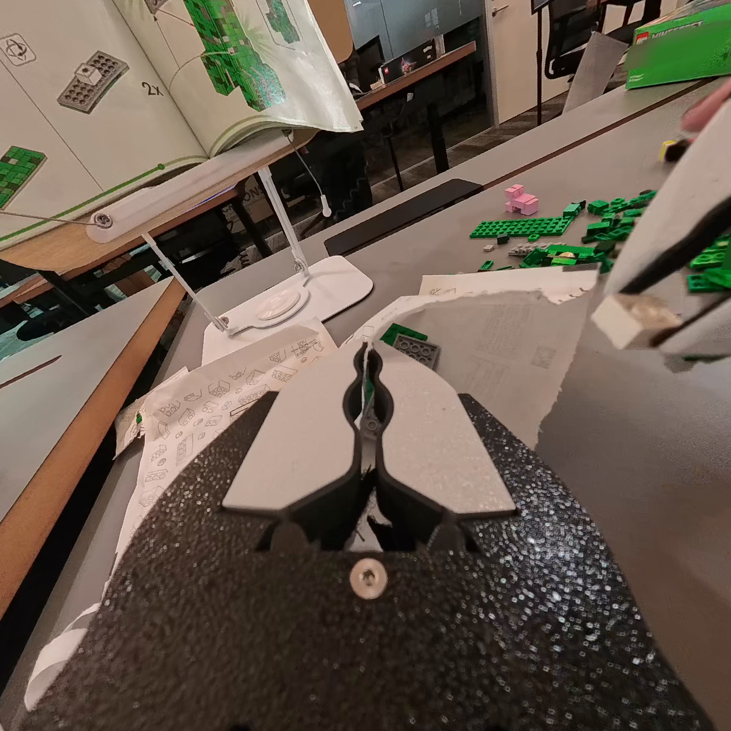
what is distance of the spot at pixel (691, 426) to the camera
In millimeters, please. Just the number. 148
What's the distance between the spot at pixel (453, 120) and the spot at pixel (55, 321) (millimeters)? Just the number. 4540
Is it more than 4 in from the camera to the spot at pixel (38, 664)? yes
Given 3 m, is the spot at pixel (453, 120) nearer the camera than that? no
